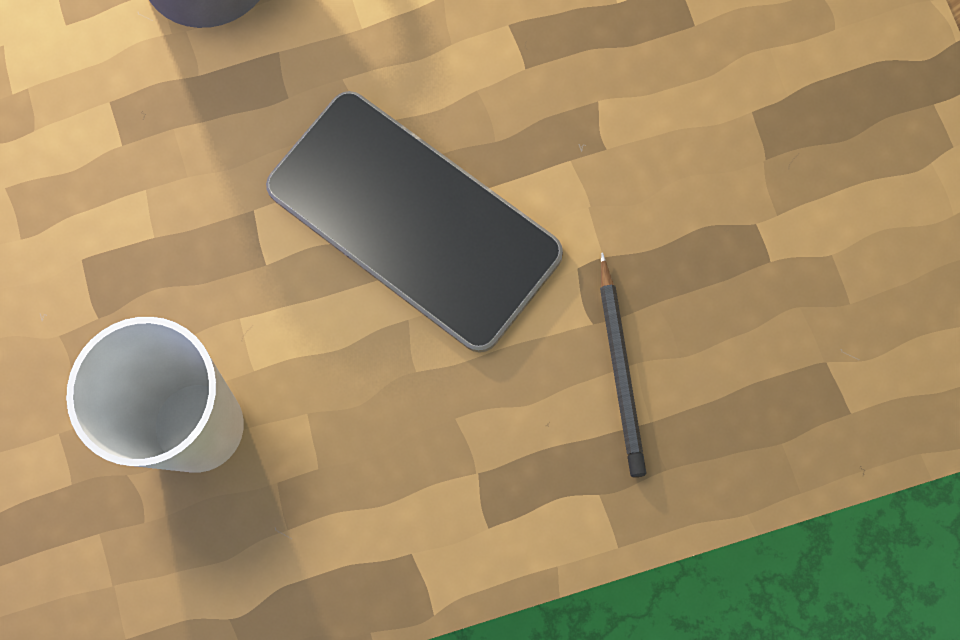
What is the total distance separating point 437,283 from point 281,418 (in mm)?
106

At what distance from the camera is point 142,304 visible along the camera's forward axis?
756mm

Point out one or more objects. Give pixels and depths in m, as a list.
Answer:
- cup [153,398]: 0.725 m

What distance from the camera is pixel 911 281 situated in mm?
728

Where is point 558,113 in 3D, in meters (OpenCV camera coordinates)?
(0.042, -0.111, 0.764)

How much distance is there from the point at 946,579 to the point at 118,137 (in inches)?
36.64

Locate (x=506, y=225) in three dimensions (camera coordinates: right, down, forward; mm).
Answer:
(14, -49, 743)

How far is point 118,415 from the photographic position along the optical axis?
2.268ft

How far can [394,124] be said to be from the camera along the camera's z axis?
76.1cm

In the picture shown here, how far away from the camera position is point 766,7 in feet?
2.53

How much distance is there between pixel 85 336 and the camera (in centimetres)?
75.4

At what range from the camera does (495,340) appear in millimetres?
730

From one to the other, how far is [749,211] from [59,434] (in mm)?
378

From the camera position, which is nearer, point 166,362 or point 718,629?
point 166,362

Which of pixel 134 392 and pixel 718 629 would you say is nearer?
pixel 134 392

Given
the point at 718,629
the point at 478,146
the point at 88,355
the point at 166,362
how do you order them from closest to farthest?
the point at 88,355 → the point at 166,362 → the point at 478,146 → the point at 718,629

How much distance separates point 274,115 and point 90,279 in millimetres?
132

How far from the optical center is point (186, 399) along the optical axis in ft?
2.42
